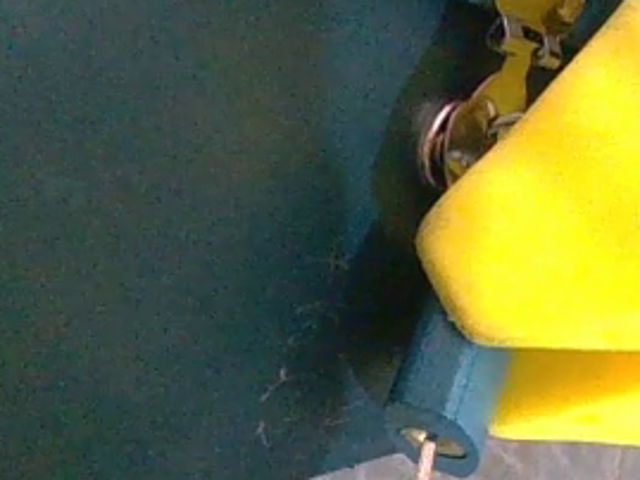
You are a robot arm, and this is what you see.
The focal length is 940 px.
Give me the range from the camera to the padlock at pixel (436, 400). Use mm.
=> 97 mm
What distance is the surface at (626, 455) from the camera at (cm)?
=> 36.0 cm
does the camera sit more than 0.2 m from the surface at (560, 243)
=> No
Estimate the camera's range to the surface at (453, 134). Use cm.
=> 10.8 cm
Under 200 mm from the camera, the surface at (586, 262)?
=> Yes
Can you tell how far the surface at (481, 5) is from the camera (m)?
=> 0.105 m
